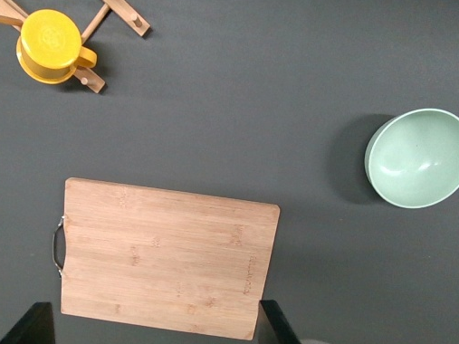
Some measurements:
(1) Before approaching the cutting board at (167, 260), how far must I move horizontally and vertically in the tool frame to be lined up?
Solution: Left by 9mm and down by 83mm.
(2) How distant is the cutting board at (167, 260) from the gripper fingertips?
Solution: 402mm.
